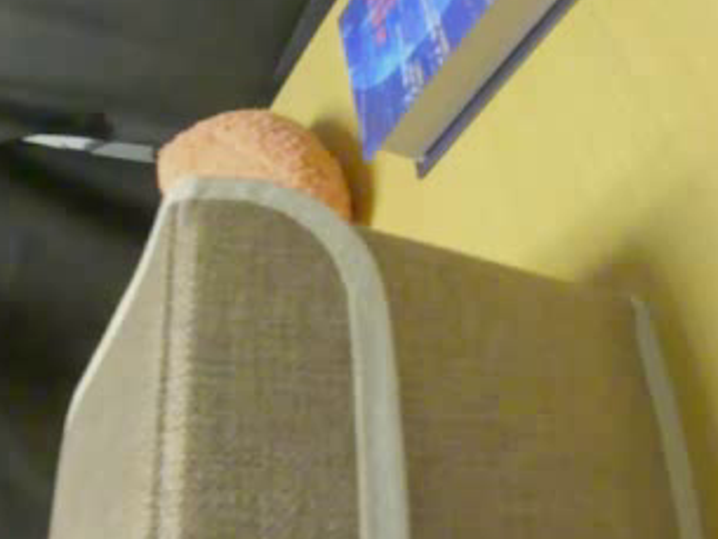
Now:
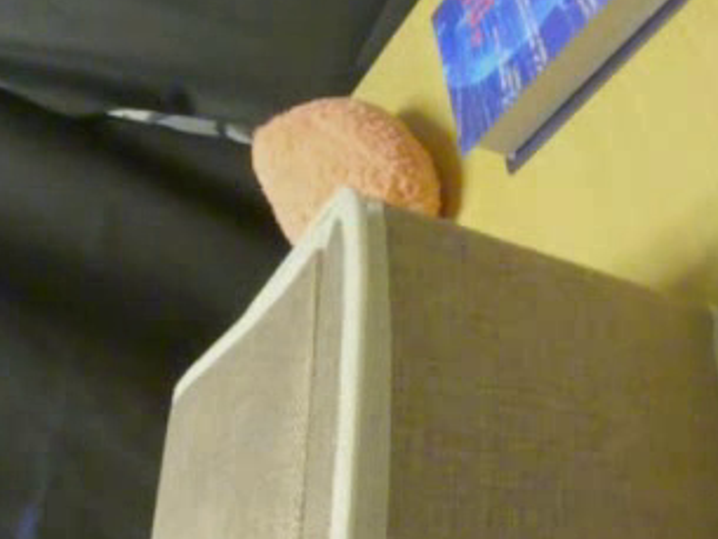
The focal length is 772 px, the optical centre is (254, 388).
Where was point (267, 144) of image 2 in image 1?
[171, 161]
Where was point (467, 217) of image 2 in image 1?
[378, 223]
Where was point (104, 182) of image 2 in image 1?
[19, 211]
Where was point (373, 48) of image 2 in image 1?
[287, 62]
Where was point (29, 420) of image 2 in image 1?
out of view
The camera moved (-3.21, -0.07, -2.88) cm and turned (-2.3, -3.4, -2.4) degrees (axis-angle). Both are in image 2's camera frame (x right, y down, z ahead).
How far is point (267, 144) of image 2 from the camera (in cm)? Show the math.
Same point in image 1: (171, 161)
Lens distortion: too large to triangulate
Estimated depth ≈ 57.3 cm
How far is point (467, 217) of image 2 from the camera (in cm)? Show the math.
Same point in image 1: (378, 223)
Lens distortion: too large to triangulate
Estimated depth ≈ 48.7 cm
